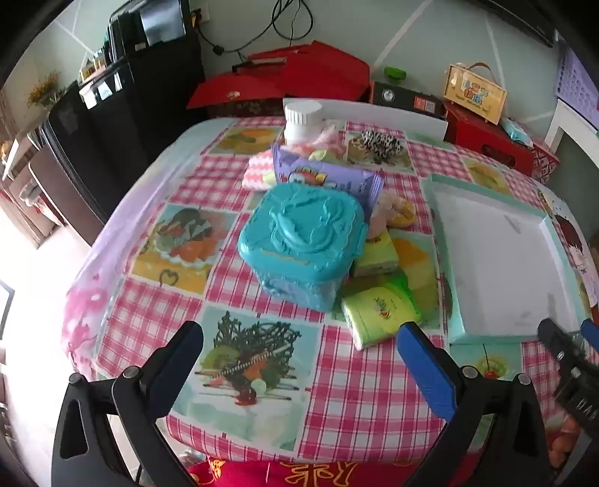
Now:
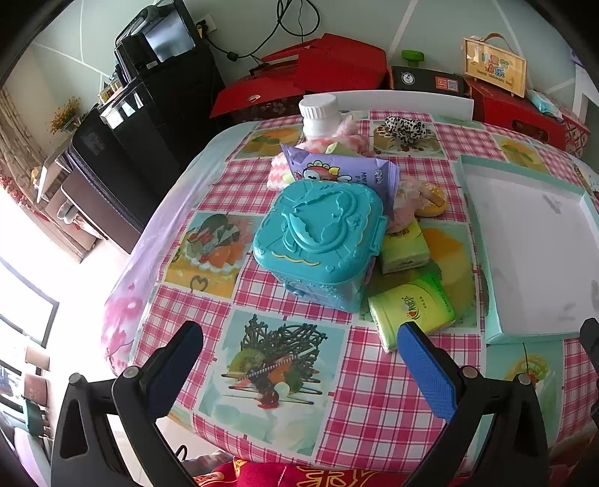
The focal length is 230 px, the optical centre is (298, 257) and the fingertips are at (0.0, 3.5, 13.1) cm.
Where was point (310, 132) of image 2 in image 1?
[291, 136]
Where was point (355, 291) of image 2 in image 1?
[333, 291]
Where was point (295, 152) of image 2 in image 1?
[284, 155]
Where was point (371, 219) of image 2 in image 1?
[355, 225]
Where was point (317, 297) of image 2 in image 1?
[294, 296]
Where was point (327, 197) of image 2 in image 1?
[314, 201]
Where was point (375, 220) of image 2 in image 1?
[358, 226]
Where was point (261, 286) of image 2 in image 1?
[234, 282]
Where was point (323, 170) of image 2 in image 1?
[310, 175]
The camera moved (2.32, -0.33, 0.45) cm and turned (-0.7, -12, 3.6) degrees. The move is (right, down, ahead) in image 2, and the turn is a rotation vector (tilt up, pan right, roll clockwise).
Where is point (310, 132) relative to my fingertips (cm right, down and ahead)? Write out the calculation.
Same point in image 1: (291, 136)
Lens distortion: too large to triangulate
Depth by eye ≈ 26.4 cm
Right of the camera ≈ 1.5 cm
Down from the camera ≈ -16.1 cm
From the fingertips = (right, down, depth) − fingertips = (1.5, -16.1, 26.4) − (0.0, 3.5, 13.1) = (1.5, -19.6, 13.3) cm
Between the fingers? no
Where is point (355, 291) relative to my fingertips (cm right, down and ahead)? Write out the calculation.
Same point in image 1: (333, 291)
Lens distortion: small
Without the rotation = (333, 291) rotated by (0.7, 12, -3.6) degrees = (387, 286)
Disparity in x = 387 − 355 = 32 px
Pixels from centre = 387 − 298 = 89 px
Depth = (focal length × move right − pixels from centre × move ahead) / disparity = (230 × 2.32 − 89 × 0.45) / 32 = (533.6 − 40.05) / 32 = 493.55 / 32 = 15.4 cm
Right of the camera = (x − centre x) × depth / focal length = (355 − 298) × 15.4 / 230 = 3.8 cm
Down from the camera = (y − centre y) × depth / focal length = (291 − 257) × 15.4 / 230 = 2.3 cm
From the fingertips = (right, down, depth) − fingertips = (3.8, 2.3, 15.4) − (0.0, 3.5, 13.1) = (3.8, -1.2, 2.3) cm
Between the fingers? no
